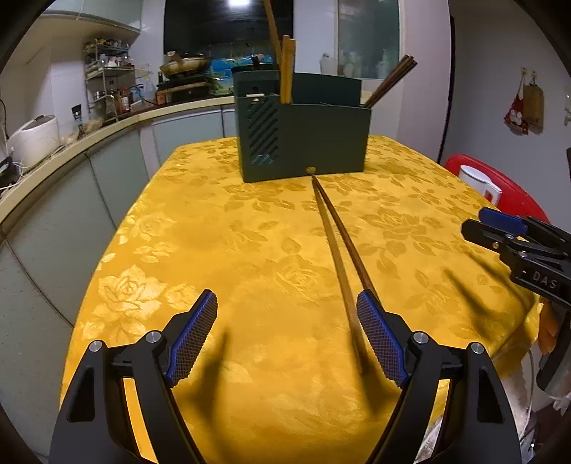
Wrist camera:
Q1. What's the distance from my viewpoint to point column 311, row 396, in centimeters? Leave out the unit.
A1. 10.3

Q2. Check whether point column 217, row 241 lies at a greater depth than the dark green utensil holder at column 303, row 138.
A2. nope

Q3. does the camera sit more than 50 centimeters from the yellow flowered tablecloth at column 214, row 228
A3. nope

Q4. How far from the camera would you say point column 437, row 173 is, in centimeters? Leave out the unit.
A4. 39.1

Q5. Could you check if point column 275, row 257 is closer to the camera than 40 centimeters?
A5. yep

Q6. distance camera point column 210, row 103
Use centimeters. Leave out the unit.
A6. 84.8

